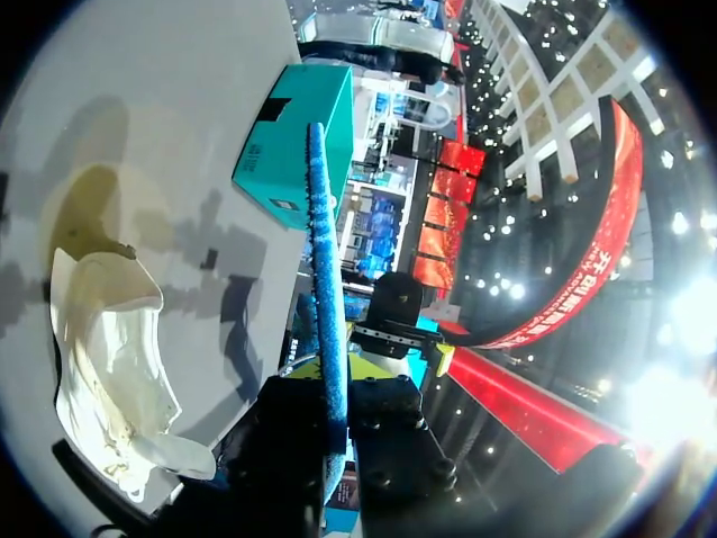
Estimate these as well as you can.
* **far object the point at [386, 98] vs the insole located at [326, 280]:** point at [386, 98]
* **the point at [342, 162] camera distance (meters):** 0.70
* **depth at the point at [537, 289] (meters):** 4.13
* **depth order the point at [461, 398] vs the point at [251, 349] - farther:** point at [461, 398]
